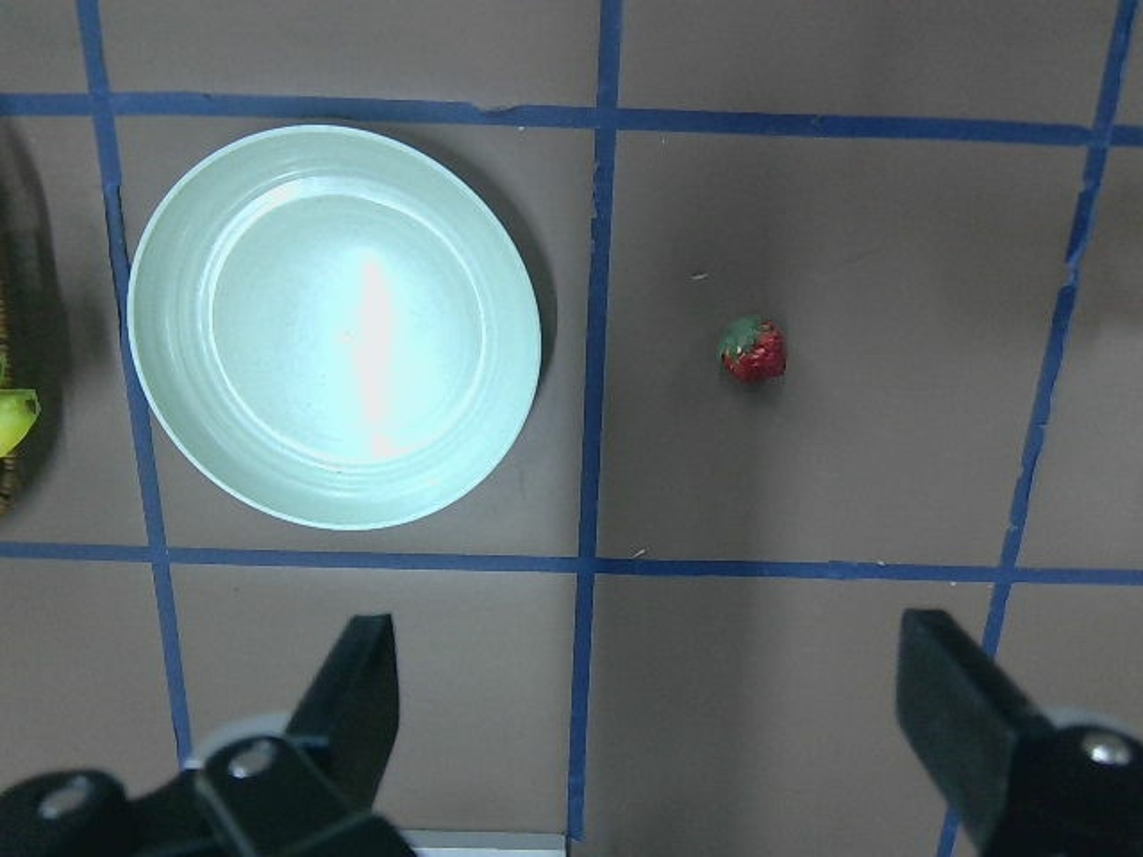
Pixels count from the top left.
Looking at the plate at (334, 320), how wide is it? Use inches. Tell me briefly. About 7.8 inches across.
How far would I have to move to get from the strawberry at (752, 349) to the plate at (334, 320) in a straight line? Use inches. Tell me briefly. Approximately 8.2 inches.
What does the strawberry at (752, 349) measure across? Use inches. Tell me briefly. Something like 1.2 inches.
